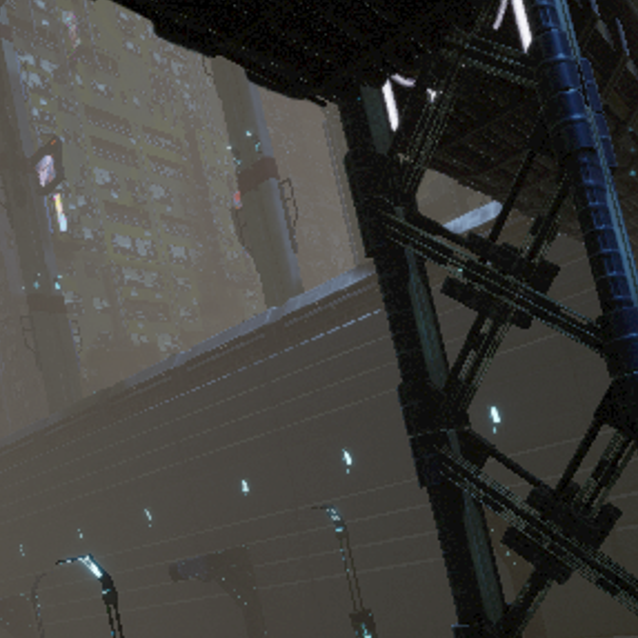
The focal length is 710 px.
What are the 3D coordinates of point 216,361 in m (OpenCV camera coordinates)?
(-4.30, 2.04, 31.32)

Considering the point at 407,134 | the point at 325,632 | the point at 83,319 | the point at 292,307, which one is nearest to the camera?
the point at 407,134

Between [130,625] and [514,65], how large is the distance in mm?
32547

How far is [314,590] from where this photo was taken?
26264 mm

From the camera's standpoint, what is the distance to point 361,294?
26.6 metres

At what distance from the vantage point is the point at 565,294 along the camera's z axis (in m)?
21.0

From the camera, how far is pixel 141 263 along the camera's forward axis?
2670 inches

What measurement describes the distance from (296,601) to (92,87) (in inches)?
2279

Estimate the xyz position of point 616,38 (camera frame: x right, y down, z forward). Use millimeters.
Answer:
(4201, -3806, 10456)

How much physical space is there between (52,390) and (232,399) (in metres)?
18.7

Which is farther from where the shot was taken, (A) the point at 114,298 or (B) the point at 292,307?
(A) the point at 114,298

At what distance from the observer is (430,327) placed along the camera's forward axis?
918cm

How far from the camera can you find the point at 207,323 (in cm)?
7484

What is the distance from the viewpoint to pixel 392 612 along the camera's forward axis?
2393 cm

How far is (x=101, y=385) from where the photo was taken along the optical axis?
5934 cm

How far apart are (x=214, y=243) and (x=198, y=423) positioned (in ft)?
147

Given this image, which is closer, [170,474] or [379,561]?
[379,561]

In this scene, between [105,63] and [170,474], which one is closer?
[170,474]

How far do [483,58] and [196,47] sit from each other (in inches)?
122

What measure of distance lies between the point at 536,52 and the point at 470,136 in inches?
102

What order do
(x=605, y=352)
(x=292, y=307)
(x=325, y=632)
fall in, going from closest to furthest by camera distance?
(x=605, y=352), (x=325, y=632), (x=292, y=307)

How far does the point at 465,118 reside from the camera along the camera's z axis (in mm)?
10254

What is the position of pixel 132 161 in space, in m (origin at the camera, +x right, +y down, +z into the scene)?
(-17.13, -13.95, 72.73)
